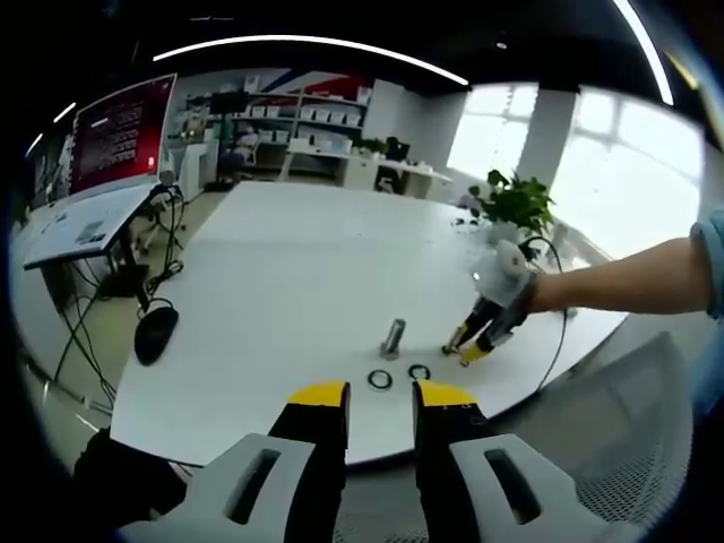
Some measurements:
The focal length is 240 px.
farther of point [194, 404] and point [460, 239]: point [460, 239]
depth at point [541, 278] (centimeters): 28
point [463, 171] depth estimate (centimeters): 343
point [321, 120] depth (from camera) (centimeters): 410
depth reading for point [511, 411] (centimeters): 30
